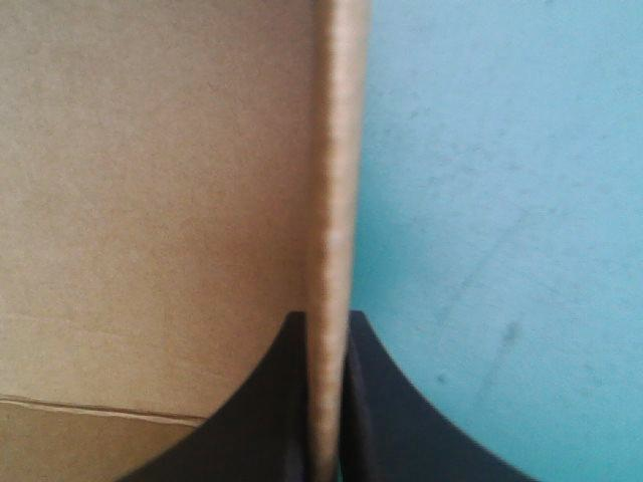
How far off is the surface at x=140, y=334 from whoever took this picture, in inches? Just the number. 8.0
I want to know how far the surface at x=555, y=272 is from the camera. In inches, please. Just the number. 8.8
How far into the scene is the surface at x=375, y=381, counting from the camera, in inches? Just the number. 3.4
distance the surface at x=127, y=210 and the surface at x=453, y=123
In inches, please. Just the number. 5.5
How far off is the surface at x=453, y=123 from whoever took this picture, in inches? Just the number. 8.5
In terms of distance from the camera, does the surface at x=524, y=309 exceed the surface at x=127, y=210? Yes
